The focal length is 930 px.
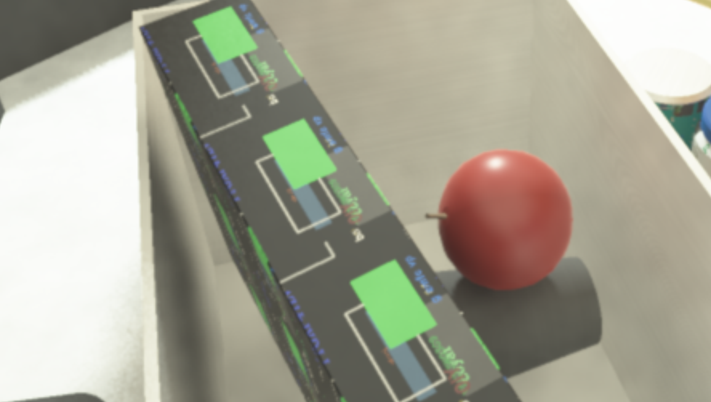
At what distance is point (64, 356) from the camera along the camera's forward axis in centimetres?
68.4

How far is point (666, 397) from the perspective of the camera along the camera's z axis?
52.4 cm

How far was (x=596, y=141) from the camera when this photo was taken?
1.821ft

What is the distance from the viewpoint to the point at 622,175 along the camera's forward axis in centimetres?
52.3

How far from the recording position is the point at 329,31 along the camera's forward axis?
2.011 ft

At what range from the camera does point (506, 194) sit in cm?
43.3

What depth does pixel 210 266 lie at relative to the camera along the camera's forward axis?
0.695 metres

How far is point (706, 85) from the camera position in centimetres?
66.4

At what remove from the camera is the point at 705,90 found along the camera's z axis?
0.661 m
